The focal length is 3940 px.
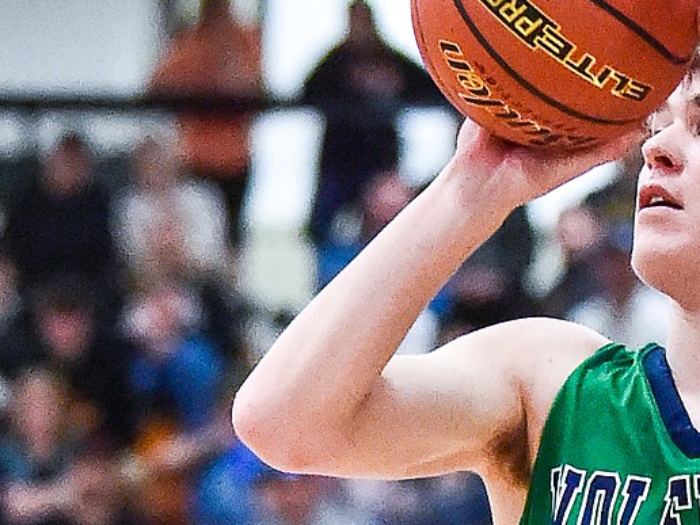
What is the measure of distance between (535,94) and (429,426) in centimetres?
43

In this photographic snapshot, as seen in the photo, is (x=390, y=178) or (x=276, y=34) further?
(x=276, y=34)

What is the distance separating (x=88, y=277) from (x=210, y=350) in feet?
2.08

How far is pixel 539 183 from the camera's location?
15.3ft

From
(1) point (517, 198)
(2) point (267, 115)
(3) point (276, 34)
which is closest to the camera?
(1) point (517, 198)

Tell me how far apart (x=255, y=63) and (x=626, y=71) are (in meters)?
12.8

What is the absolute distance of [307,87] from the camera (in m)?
14.7

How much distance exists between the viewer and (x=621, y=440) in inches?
180

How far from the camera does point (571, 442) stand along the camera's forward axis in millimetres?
4656

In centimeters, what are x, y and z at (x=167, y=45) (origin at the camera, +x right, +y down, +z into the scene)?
(-100, -119, 2159)

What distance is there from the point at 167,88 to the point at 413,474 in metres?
11.6

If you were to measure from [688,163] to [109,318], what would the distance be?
945 centimetres

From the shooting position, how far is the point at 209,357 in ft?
45.1

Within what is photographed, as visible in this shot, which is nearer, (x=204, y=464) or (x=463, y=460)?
(x=463, y=460)

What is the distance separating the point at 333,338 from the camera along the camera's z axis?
14.5 ft

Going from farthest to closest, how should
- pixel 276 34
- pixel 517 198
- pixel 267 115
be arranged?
pixel 276 34 > pixel 267 115 > pixel 517 198

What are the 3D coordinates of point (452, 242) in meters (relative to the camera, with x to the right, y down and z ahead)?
(0.12, -0.02, 4.49)

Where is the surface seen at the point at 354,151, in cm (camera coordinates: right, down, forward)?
(2, -37, 1296)

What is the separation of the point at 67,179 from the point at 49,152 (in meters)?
0.32

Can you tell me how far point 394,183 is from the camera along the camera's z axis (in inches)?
511

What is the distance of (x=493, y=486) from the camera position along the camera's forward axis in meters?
4.93

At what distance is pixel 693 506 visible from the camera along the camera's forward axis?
4.39 m

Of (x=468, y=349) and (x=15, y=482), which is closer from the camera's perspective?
(x=468, y=349)
